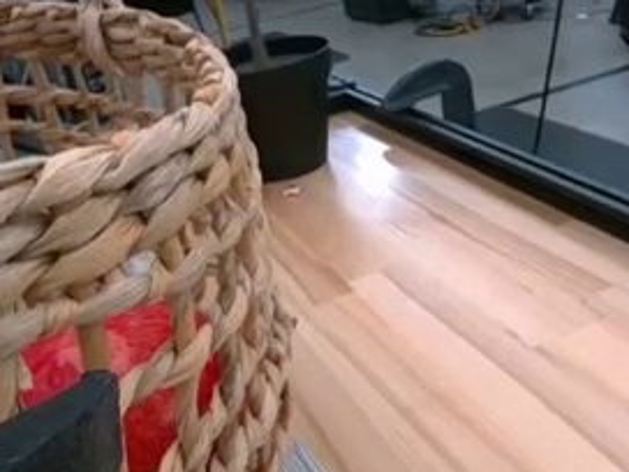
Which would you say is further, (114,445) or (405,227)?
(405,227)

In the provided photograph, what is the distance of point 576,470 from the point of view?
290 millimetres

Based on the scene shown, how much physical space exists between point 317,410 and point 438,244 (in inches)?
6.91

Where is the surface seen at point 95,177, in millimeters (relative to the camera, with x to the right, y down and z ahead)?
(-41, -11, 143)

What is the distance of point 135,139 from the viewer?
0.153 meters

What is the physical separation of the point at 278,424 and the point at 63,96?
20.1cm

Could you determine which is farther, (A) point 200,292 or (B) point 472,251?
(B) point 472,251

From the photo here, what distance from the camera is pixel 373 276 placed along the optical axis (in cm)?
46.2

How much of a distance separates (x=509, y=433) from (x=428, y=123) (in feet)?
1.292

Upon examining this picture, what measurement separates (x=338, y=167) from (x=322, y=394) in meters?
0.318

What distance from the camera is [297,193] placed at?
2.002 ft

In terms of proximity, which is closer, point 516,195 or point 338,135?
point 516,195

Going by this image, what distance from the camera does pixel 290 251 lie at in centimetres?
51.6

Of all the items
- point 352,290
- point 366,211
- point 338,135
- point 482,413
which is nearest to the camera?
point 482,413

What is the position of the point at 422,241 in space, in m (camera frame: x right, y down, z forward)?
(0.071, 0.004, 0.494)

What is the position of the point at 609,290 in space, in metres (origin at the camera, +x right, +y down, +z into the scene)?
(0.160, 0.029, 0.404)

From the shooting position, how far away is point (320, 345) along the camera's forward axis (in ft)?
1.323

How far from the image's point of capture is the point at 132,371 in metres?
0.154

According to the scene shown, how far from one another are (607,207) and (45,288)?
1.328 feet

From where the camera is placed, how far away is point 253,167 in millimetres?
216

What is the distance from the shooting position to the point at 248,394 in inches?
7.90

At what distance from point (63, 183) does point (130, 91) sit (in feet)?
0.657

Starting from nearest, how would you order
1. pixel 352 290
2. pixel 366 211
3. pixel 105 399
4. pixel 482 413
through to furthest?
pixel 105 399 → pixel 482 413 → pixel 352 290 → pixel 366 211
